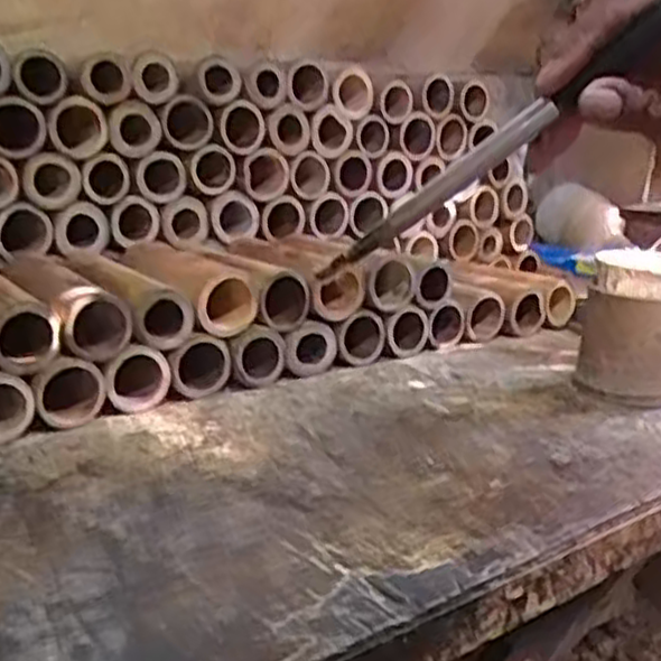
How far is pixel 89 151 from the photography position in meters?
0.78

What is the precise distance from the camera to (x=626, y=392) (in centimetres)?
71.2

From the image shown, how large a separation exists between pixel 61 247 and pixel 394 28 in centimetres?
64.4

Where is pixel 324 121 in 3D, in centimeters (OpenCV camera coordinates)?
(-0.7, -23.3, 93.4)

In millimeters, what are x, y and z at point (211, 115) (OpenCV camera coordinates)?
(-122, -219, 854)

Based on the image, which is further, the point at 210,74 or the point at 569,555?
the point at 210,74

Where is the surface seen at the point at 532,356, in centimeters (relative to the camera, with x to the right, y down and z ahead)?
(20.6, 2.7, 84.5)

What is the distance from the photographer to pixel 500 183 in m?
1.12

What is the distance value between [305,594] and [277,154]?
57.6 centimetres

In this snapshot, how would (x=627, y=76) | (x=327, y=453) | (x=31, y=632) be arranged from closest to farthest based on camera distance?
(x=627, y=76)
(x=31, y=632)
(x=327, y=453)

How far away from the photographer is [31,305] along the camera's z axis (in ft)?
2.00

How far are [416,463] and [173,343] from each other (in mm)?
230

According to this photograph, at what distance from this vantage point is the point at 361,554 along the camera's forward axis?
1.581 feet

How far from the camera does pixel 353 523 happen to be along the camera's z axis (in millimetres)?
515

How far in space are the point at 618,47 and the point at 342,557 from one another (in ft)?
0.99

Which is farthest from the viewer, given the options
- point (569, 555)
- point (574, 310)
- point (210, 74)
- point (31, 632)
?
point (574, 310)

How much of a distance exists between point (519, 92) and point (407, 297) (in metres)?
0.68

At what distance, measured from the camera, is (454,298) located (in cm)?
86.7

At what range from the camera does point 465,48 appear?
1.27 metres

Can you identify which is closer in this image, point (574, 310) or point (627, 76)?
point (627, 76)

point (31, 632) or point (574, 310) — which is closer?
point (31, 632)

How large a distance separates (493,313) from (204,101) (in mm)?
376

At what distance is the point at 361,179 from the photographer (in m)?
0.98
